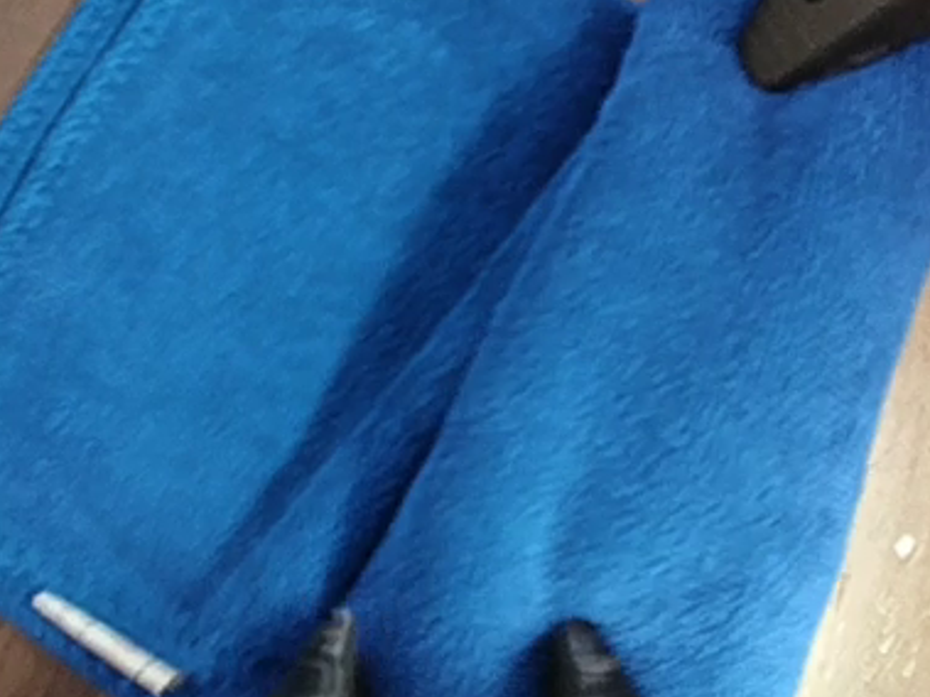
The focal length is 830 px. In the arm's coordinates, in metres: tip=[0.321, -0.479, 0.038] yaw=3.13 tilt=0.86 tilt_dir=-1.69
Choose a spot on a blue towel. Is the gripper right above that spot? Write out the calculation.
Blue towel: at (401, 276)
Spot straight below the gripper: (454, 661)
Offset right in the image ~ -0.007 m
Offset up in the image ~ 0.060 m
Image right, in the arm's axes = (cos(yaw), sin(yaw)) = (cos(3.13), sin(3.13)) = (-1.000, 0.012)
Image up, in the arm's axes = (-sin(yaw), cos(yaw)) = (-0.012, -1.000)
Move = offset right * image right + offset up * image up = -0.007 * (-1.000, 0.012) + 0.060 * (-0.012, -1.000) = (0.006, -0.060) m
Goal = tip + move = (0.321, -0.479) + (0.006, -0.060) = (0.327, -0.539) m
Length of the move = sqrt(0.006**2 + (-0.060)**2) = 0.060 m
Lined up (within 0.02 m)? 0.060 >= 0.02, so no
